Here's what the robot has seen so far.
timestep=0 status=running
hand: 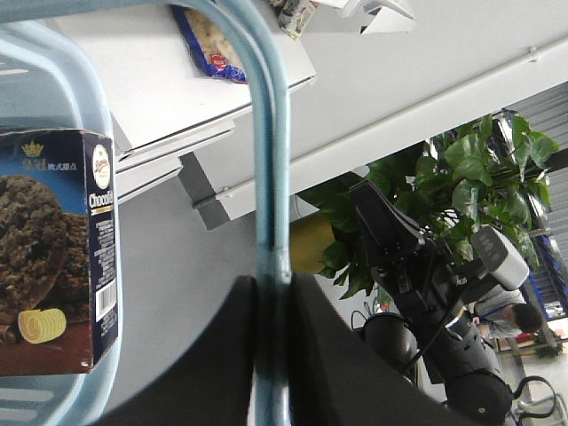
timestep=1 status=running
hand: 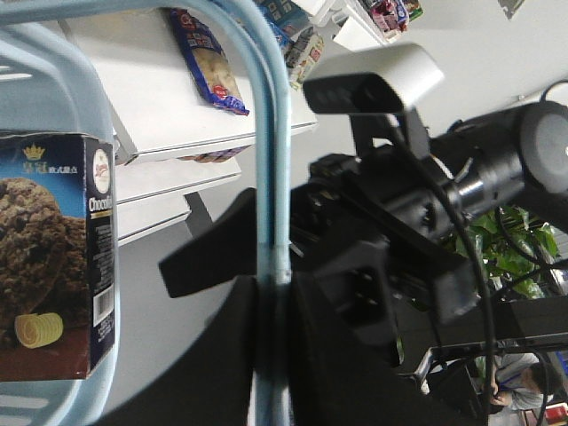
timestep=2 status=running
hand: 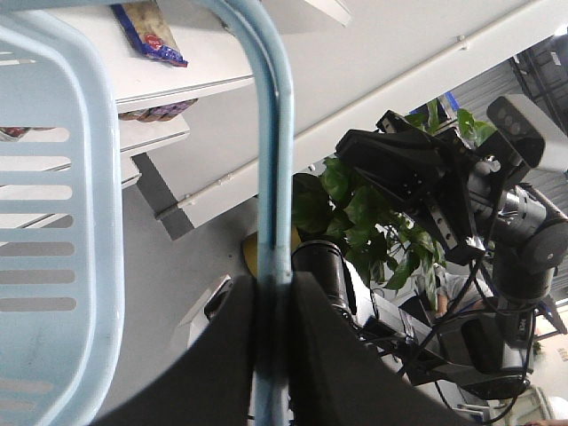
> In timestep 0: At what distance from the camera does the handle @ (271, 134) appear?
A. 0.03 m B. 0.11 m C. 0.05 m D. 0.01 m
B
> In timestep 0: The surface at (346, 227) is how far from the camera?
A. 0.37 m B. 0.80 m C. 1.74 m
C
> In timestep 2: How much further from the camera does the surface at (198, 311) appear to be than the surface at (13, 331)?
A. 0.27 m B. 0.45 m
A
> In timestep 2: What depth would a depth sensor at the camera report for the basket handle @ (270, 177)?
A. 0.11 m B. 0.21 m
A
